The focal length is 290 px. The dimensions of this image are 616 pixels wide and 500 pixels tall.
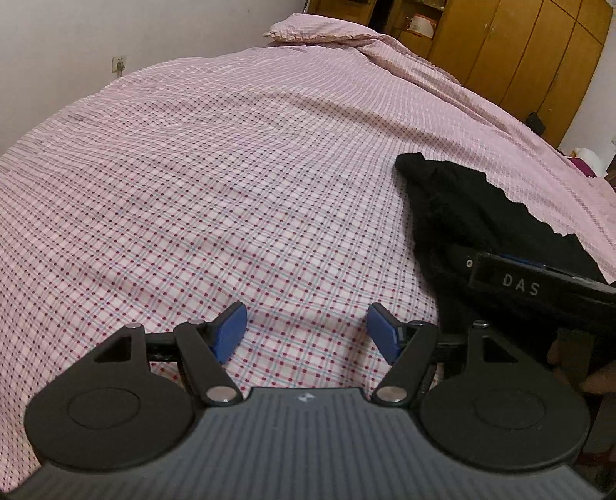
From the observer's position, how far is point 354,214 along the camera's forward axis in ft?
0.780

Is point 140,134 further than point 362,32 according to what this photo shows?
No

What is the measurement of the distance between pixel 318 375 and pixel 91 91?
1.609 meters

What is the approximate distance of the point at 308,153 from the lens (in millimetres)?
290

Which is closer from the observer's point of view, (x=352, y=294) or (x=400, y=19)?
(x=352, y=294)

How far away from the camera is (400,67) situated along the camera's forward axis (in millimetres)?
806

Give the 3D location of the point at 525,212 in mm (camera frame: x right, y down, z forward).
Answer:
(345, -54, 364)

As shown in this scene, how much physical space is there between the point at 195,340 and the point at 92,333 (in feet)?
0.298

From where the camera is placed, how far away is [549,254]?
0.972ft

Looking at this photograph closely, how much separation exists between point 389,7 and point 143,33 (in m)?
2.626

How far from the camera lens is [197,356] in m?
0.077

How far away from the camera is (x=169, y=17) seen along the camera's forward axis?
3.759ft

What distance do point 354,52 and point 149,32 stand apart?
1.199 meters

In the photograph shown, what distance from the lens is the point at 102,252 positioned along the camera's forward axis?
153 millimetres

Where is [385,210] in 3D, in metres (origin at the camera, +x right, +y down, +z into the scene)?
(0.069, -0.032, 0.254)

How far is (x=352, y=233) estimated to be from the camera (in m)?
0.221

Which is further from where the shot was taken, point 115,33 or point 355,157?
point 115,33

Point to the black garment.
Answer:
(477,223)
